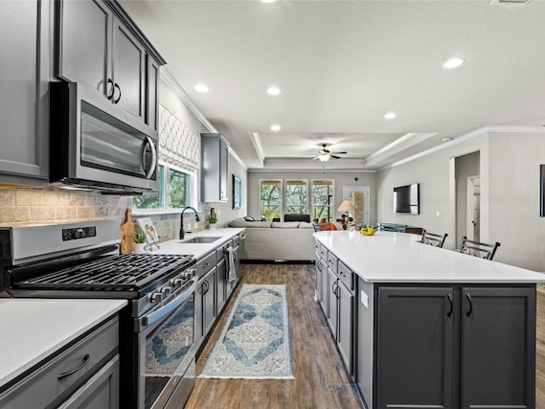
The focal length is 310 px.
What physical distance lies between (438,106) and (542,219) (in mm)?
3016

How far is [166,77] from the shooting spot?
3.11 metres

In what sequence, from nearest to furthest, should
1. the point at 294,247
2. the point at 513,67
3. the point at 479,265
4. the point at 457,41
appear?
the point at 479,265
the point at 457,41
the point at 513,67
the point at 294,247

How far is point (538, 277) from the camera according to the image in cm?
166

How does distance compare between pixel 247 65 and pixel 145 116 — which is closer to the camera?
pixel 145 116

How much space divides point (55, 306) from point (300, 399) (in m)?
1.56

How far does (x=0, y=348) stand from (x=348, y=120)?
4685 millimetres

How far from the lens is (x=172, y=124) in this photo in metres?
3.34

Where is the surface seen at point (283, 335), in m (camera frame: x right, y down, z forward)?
(0.11, 1.24, 2.91)

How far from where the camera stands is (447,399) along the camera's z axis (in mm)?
1656

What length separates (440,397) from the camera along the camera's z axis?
166cm

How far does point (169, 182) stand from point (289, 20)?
6.86 ft

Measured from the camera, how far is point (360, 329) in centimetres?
195

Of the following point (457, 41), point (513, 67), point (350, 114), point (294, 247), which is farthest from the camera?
point (294, 247)

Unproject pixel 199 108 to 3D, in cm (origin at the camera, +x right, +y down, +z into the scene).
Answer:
(-98, -130, 420)

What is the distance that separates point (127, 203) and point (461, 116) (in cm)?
461

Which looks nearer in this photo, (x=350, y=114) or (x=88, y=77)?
(x=88, y=77)

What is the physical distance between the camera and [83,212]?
1931 mm

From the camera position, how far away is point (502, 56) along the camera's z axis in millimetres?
2665

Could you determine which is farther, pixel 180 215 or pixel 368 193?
pixel 368 193

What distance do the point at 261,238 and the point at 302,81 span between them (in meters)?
3.82

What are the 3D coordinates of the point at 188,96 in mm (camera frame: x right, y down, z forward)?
(-1011, -1303, 3737)

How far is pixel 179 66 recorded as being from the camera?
2.95 m
